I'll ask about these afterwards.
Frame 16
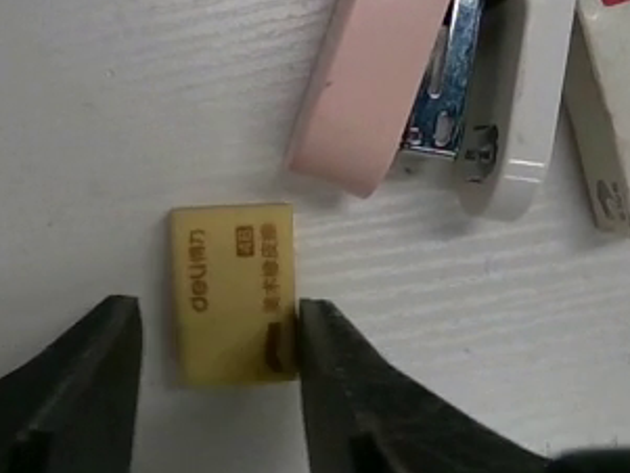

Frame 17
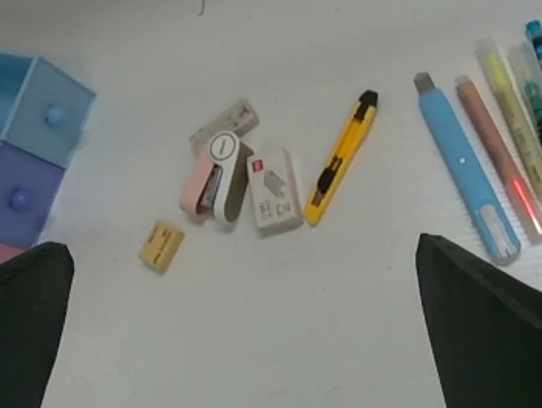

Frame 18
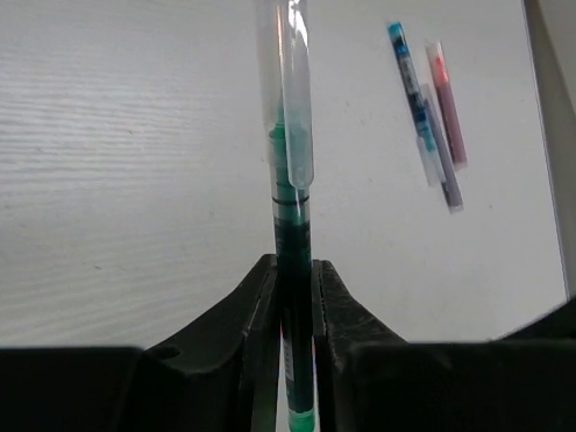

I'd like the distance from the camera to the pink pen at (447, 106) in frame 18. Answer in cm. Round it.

42 cm or so.

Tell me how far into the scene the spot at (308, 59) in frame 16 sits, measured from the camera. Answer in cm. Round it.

It's about 16 cm away.

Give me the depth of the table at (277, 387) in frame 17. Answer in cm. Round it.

That's 41 cm.

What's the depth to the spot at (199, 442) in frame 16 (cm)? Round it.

Close to 16 cm.

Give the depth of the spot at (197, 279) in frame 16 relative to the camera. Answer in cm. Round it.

Approximately 15 cm.

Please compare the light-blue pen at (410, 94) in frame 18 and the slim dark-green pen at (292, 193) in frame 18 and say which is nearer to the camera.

I'd say the slim dark-green pen.

